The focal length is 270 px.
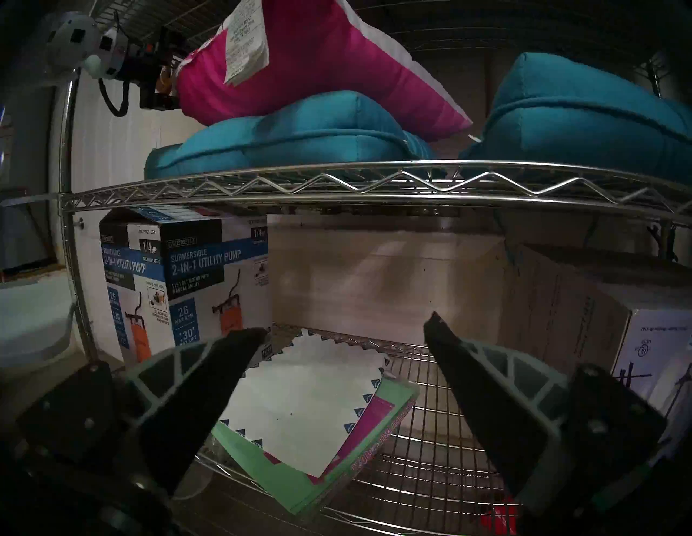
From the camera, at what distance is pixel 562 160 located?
149 mm

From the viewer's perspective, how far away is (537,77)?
14.1 centimetres

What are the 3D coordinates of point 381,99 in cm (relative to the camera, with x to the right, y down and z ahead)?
(4.6, -18.8, 29.0)

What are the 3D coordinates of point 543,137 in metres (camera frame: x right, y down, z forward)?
(0.130, -0.080, 0.148)

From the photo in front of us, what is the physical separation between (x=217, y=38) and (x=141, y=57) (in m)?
0.166

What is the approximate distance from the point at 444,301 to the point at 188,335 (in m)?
0.597

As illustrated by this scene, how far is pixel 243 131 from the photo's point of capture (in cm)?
28.5

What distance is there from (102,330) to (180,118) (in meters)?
1.411

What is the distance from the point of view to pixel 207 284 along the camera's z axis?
0.419m

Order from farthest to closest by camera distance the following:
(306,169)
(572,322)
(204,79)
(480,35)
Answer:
1. (480,35)
2. (204,79)
3. (572,322)
4. (306,169)

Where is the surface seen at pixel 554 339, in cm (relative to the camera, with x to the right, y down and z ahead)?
(28.9, 10.6, 31.6)

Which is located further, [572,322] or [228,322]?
[228,322]

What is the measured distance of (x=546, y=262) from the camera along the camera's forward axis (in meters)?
0.376

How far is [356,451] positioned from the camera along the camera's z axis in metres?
0.326

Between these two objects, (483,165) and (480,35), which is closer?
(483,165)

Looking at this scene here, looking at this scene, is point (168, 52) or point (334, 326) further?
point (334, 326)

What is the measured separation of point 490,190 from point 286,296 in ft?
2.473

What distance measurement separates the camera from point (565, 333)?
0.285 metres

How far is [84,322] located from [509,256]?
0.946 metres

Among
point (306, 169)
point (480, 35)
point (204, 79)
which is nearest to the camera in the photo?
point (306, 169)

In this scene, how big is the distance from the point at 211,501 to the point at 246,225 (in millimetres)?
766

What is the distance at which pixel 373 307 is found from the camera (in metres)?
0.758

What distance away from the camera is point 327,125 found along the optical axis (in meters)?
0.219
